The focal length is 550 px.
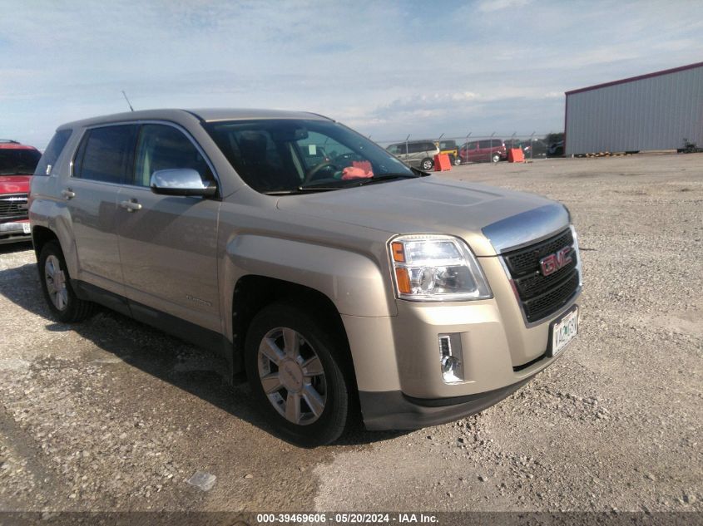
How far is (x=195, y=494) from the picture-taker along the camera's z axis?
2.66 metres

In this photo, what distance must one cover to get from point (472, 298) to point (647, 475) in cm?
122

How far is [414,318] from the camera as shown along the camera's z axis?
7.98 feet

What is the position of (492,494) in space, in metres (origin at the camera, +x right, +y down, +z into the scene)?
(0.66, 1.08, 2.59)

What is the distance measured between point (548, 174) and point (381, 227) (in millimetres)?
20848

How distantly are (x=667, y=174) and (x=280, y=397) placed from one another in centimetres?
1746

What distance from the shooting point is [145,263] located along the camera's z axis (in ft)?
12.5

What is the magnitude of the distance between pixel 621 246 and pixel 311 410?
5723mm

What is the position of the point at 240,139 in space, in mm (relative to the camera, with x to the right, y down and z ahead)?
(-703, -787, 3523)

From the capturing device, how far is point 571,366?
149 inches

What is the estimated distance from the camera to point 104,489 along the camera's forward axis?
2736 millimetres

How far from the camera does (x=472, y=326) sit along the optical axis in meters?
2.47

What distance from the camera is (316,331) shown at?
8.96 ft

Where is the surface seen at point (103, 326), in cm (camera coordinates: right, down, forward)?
(-232, 59, 519)

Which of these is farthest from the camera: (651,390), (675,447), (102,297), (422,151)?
(422,151)

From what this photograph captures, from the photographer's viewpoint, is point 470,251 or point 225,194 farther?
point 225,194

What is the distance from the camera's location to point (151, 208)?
3680mm

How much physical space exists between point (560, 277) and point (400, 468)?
1.31m

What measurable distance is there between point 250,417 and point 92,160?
2625 mm

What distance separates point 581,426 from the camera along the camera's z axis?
10.1 ft

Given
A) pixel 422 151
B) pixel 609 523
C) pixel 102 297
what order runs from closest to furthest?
pixel 609 523 < pixel 102 297 < pixel 422 151

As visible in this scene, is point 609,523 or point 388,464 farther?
point 388,464

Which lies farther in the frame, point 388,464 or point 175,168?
point 175,168
